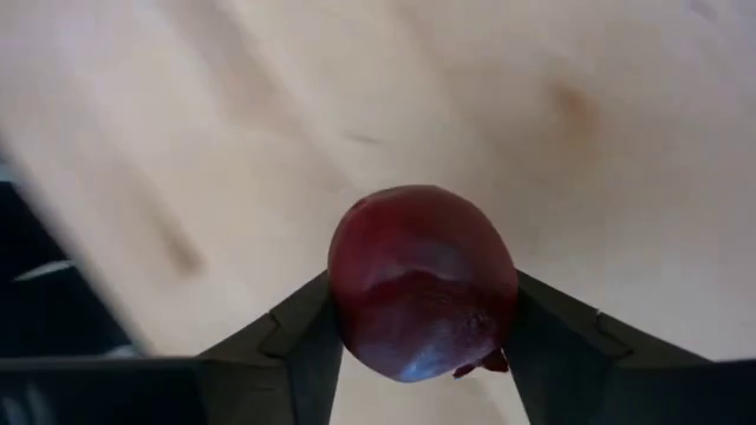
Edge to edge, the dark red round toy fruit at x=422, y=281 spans 4 cm.
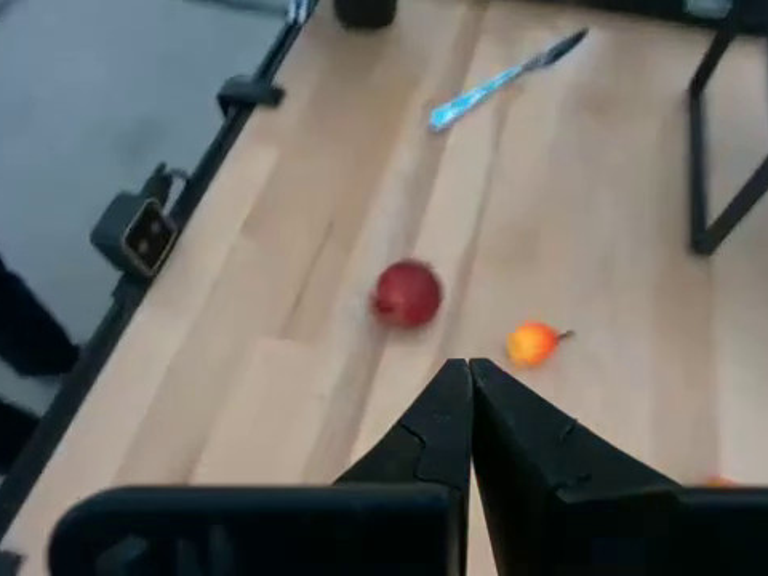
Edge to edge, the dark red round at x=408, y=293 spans 5 cm.
